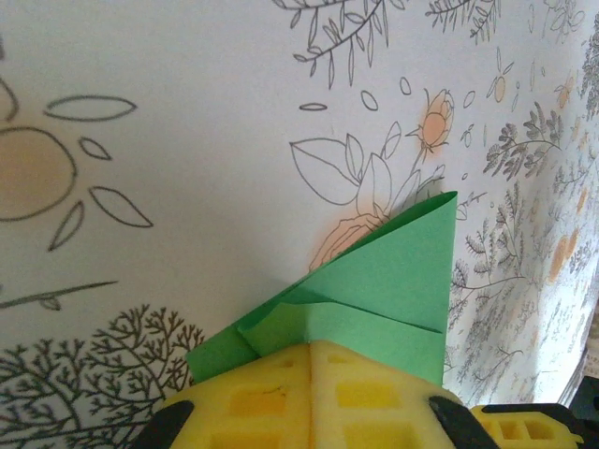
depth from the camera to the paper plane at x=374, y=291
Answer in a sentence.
The paper plane at x=374, y=291 appears at a camera distance of 0.106 m.

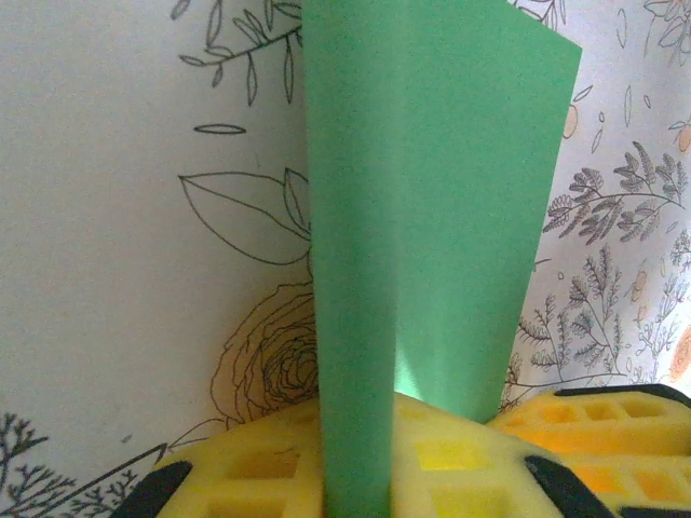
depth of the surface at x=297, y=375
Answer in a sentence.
The surface at x=297, y=375 appears at a camera distance of 0.085 m.

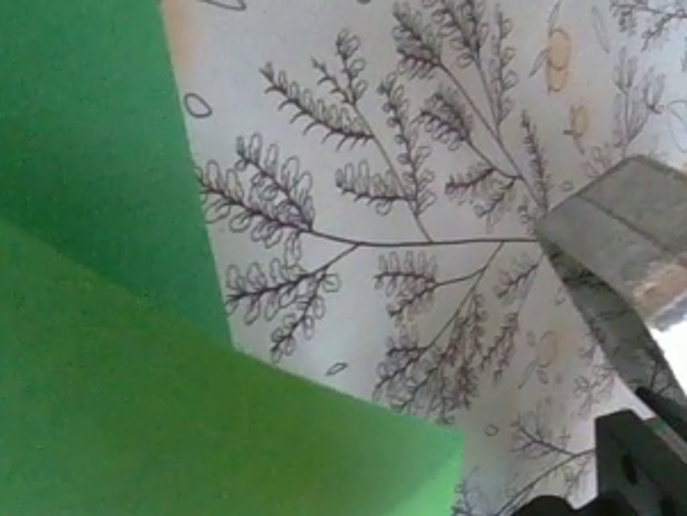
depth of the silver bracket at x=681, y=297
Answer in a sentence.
The silver bracket at x=681, y=297 appears at a camera distance of 0.114 m.

